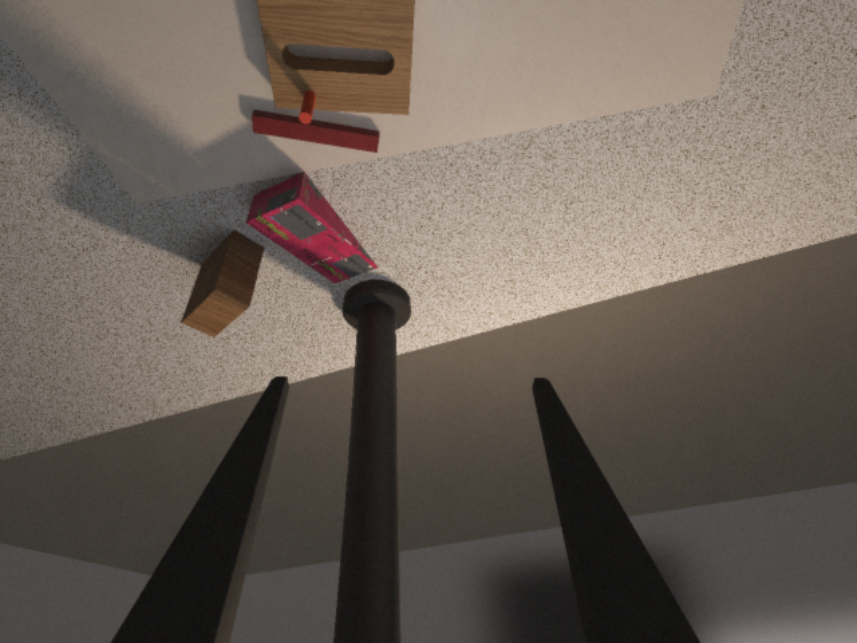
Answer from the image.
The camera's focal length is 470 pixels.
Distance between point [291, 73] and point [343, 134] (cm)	7
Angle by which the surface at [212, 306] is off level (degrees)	1
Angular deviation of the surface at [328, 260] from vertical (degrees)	74
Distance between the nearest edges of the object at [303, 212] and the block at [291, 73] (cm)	8
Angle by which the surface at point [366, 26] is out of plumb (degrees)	90
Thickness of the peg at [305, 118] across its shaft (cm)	1
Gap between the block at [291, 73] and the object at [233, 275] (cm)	17
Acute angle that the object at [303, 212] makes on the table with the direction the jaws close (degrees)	64
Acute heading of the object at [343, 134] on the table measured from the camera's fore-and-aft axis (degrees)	76
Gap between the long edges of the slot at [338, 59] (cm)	2
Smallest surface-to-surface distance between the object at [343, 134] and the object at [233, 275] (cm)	13
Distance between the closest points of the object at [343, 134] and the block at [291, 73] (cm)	2
